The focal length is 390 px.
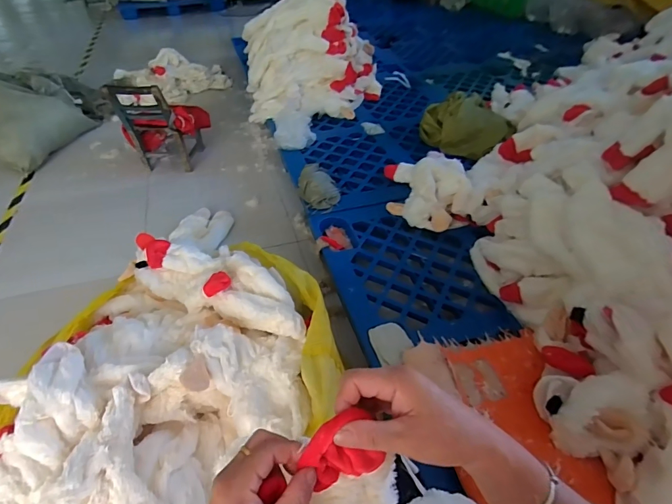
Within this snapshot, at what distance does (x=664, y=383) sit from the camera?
0.842 meters

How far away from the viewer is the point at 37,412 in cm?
73.4

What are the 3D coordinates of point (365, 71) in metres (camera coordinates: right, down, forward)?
(0.173, -1.102, 2.408)

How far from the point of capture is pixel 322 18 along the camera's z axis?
207.3cm

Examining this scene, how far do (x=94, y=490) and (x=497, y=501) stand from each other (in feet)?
2.428

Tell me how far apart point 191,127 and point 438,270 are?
4.103 feet

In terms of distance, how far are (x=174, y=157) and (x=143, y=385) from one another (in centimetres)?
147.5

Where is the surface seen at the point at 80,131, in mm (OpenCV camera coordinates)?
(-1519, -719, 2179)

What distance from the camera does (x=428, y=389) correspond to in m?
0.332

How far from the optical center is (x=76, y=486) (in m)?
0.680

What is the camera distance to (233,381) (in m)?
0.901

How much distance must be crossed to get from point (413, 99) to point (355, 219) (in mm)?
1226

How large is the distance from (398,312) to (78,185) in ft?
5.344

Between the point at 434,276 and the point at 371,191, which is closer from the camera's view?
the point at 434,276

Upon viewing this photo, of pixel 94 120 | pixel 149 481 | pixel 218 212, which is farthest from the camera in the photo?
pixel 94 120

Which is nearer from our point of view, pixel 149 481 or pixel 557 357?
pixel 149 481

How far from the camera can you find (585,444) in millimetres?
832

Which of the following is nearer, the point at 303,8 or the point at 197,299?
the point at 197,299

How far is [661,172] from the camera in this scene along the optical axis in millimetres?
1038

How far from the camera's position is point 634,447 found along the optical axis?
0.840m

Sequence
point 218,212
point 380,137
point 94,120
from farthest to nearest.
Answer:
point 94,120, point 380,137, point 218,212

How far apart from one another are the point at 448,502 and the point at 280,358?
54.7 centimetres

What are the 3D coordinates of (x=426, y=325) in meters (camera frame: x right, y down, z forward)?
(0.247, 0.205, 1.120)
